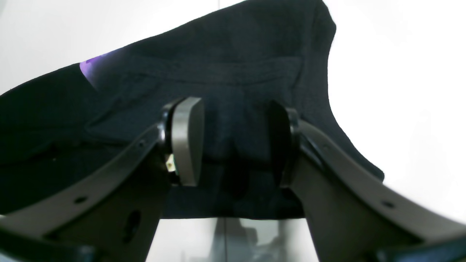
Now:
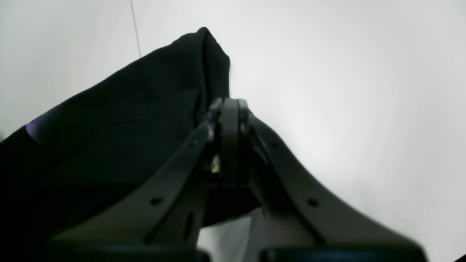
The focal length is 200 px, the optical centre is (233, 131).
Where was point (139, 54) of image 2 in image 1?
[218, 4]
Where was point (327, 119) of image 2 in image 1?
[434, 127]
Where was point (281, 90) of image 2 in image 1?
[383, 80]
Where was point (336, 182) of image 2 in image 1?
[429, 203]
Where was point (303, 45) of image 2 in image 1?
[424, 29]
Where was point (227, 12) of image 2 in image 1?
out of view
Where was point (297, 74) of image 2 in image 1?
[409, 64]
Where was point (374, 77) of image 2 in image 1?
out of view
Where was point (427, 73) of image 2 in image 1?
out of view
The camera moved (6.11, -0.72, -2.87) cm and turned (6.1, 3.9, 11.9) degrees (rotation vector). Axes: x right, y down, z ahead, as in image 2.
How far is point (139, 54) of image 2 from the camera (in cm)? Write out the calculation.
Same point in image 1: (218, 4)
Lens distortion: small
Without the rotation = (218, 4) rotated by (-6.1, -3.9, -11.9) degrees = (183, 38)
Disparity in x = 183 - 139 = 44 px
Pixels from centre = 183 - 233 = -50 px
Depth = (focal length · move right - pixels from centre · move ahead) / disparity = (200 · 6.11 - (-50) · (-2.87)) / 44 = (1222 - 143.5) / 44 = 1078.5 / 44 = 24.5 cm
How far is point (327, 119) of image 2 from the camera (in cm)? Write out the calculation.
Same point in image 1: (434, 127)
Lens distortion: small
Without the rotation = (434, 127) rotated by (-6.1, -3.9, -11.9) degrees = (405, 110)
Disparity in x = 405 - 327 = 78 px
Pixels from centre = 405 - 233 = 172 px
Depth = (focal length · move right - pixels from centre · move ahead) / disparity = (200 · 6.11 - 172 · (-2.87)) / 78 = (1222 - (-493.64)) / 78 = 1715.64 / 78 = 22.0 cm
